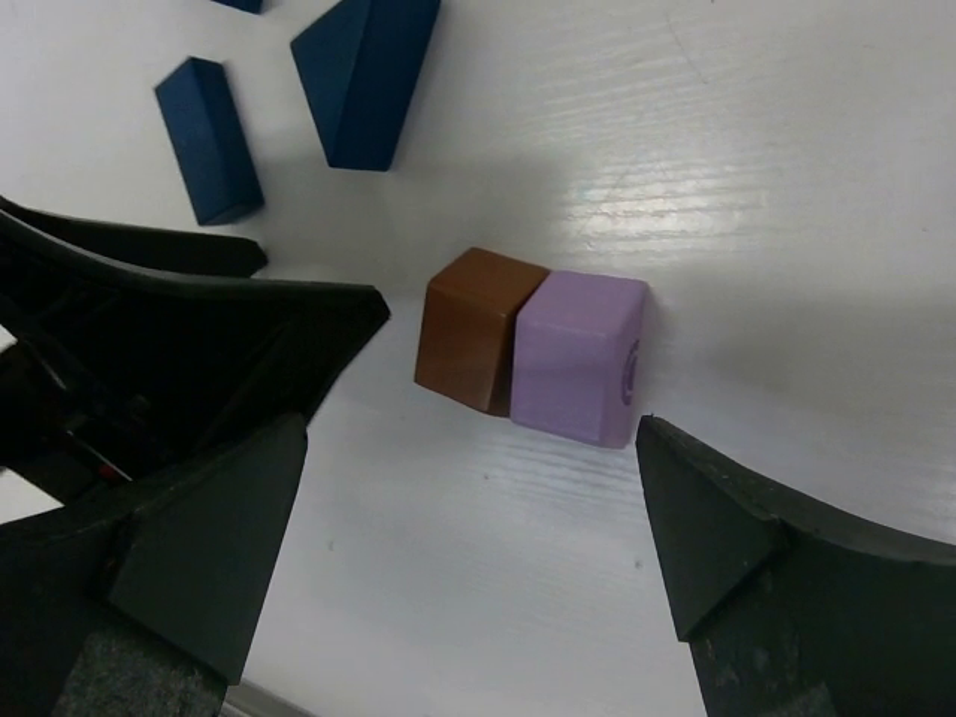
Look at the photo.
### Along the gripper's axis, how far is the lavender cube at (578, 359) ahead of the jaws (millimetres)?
19mm.

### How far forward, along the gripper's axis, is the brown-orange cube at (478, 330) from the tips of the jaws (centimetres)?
3.5cm.

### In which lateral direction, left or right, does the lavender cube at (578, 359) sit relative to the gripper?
Right.

